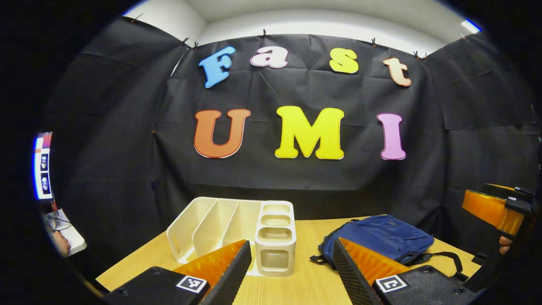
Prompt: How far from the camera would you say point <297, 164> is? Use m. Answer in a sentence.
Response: Relative to the camera, point <297, 164> sits at a depth of 0.813 m.

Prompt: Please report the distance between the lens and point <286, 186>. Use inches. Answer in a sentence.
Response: The distance between the lens and point <286, 186> is 31.4 in.

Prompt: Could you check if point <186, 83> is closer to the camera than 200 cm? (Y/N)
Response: Y

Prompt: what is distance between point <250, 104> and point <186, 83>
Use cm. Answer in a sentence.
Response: The straight-line distance between point <250, 104> and point <186, 83> is 44.2 cm.

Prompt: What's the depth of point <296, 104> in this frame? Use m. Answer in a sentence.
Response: In this image, the depth of point <296, 104> is roughly 0.841 m.

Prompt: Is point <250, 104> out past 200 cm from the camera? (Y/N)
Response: N

